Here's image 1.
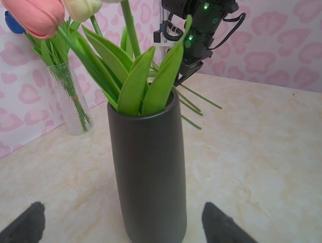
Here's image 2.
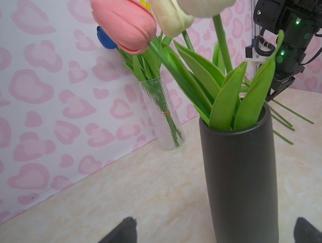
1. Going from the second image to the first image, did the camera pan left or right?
Right
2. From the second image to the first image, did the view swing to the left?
No
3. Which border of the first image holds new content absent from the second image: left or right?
Right
